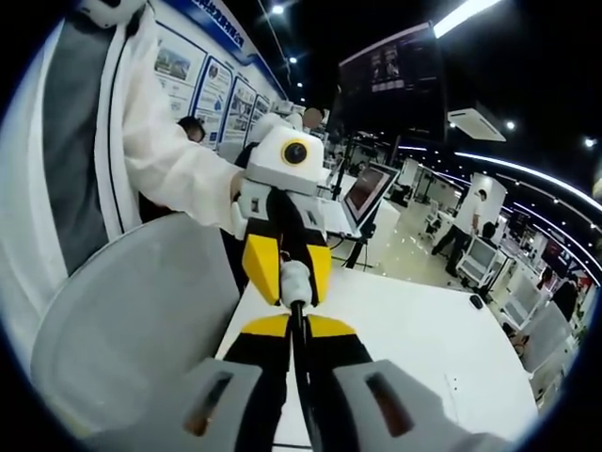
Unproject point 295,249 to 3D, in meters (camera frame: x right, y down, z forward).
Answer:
(-0.004, 0.018, 0.162)

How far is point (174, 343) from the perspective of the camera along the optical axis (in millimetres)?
244

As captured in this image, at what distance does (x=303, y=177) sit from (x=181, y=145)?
0.21m

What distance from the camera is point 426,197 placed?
15.752 feet

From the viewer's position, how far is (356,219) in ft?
2.15

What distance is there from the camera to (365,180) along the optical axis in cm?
76.7

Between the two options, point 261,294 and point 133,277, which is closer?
point 261,294

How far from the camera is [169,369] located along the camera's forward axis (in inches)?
8.36

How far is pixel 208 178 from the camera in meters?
0.26

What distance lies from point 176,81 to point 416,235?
5.09m

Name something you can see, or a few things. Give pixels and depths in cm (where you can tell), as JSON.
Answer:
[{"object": "gland", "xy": [293, 281], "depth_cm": 12.0}, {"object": "black cable", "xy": [298, 319]}]

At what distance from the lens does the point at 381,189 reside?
1.944 ft

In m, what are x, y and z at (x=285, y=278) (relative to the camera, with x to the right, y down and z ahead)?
(-0.009, 0.032, 0.123)

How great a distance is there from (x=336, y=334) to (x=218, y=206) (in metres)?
0.23

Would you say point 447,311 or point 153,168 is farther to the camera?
point 447,311

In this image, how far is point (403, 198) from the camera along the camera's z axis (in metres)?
5.07

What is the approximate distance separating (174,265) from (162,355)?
160 millimetres

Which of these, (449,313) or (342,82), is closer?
(449,313)
